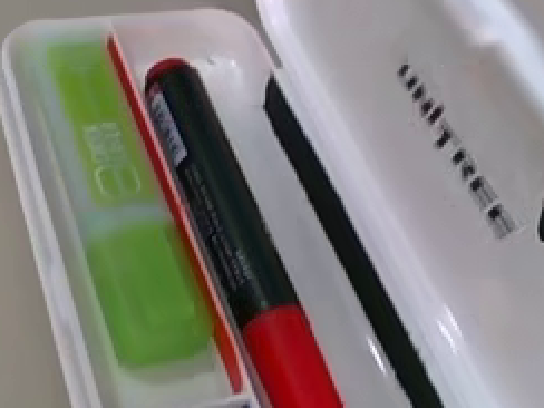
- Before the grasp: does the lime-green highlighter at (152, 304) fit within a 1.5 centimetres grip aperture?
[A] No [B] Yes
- [A] No
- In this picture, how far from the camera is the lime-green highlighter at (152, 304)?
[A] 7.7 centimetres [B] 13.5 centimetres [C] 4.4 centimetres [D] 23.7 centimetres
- [D] 23.7 centimetres
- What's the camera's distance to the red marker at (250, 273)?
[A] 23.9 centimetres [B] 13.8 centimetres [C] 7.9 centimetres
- [A] 23.9 centimetres
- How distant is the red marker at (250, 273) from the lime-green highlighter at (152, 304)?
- 2.8 centimetres.
